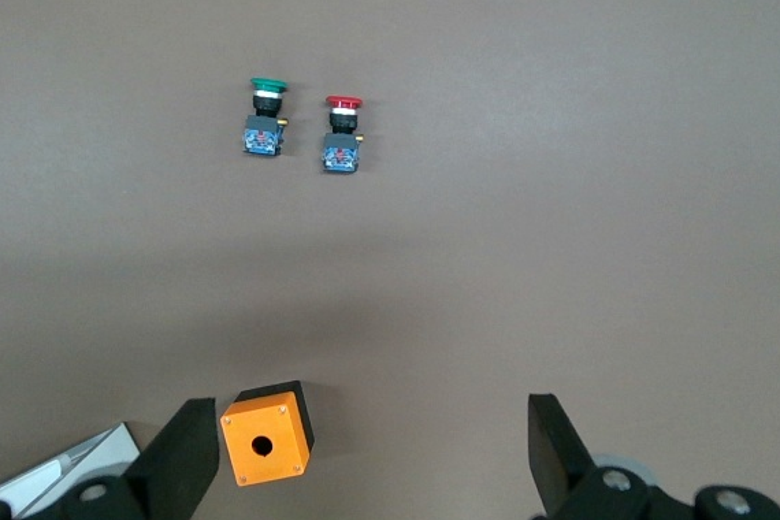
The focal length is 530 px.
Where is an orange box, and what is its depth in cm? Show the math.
Pixel: (266, 423)
Edge pixels: (258, 389), (276, 478)
Size in pixels = √((276 − 258)² + (478 − 389)²) = 91 px
Physical size ≈ 9.3 cm
Distance = focal length × physical size / size in pixels = 530 × 9.3 / 91 = 54.2 cm
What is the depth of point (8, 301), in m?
0.598
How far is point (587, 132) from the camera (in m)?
0.571
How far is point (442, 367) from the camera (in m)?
0.600
